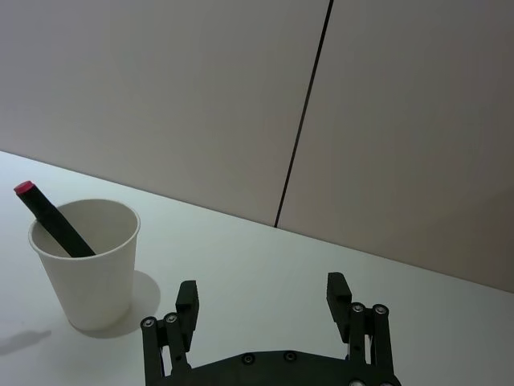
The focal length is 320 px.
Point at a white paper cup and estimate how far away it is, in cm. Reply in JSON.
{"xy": [91, 285], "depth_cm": 27.2}
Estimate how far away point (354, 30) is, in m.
0.351
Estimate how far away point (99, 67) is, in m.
0.445
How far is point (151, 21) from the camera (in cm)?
39.7
